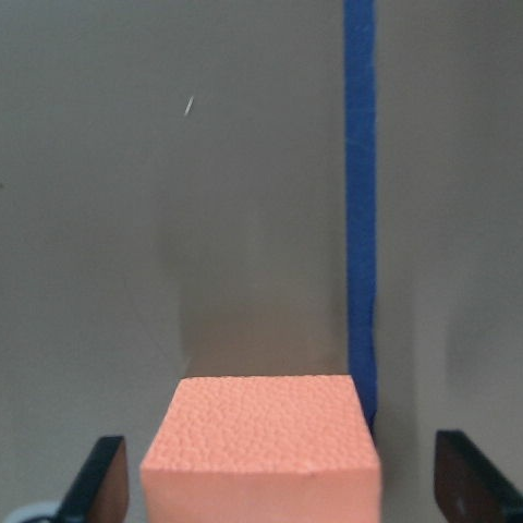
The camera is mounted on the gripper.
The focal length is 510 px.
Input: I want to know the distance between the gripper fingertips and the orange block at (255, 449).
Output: 3.4 cm.
